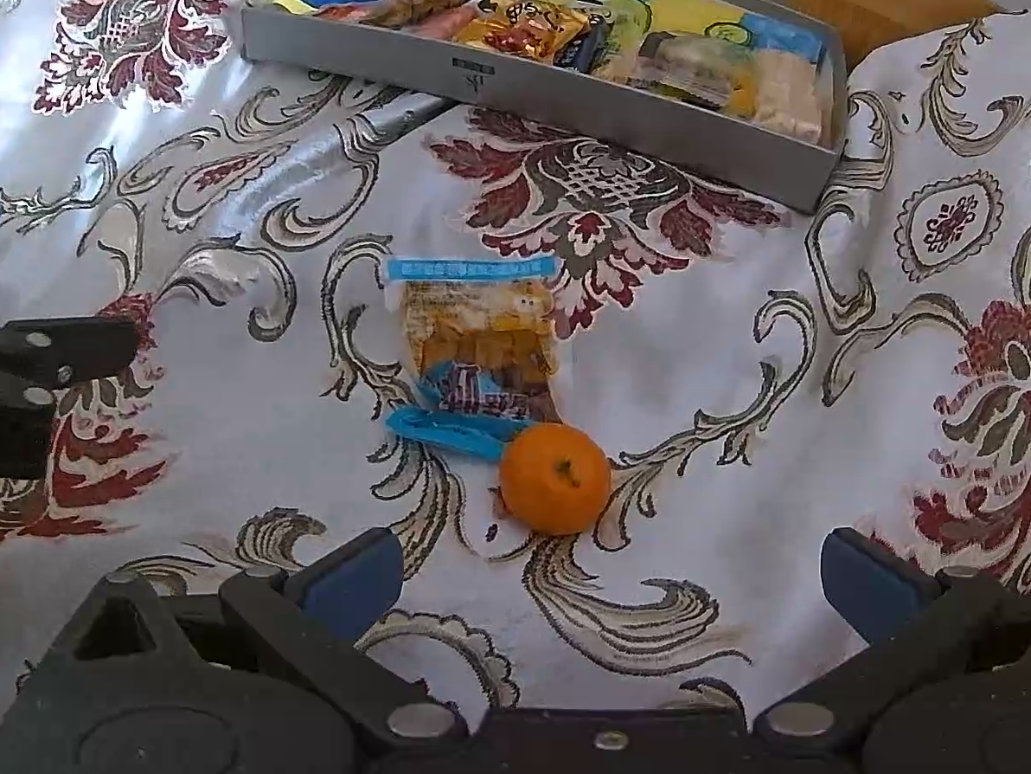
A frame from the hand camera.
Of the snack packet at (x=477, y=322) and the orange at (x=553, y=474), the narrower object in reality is the orange.
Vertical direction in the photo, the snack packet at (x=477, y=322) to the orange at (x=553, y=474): down.
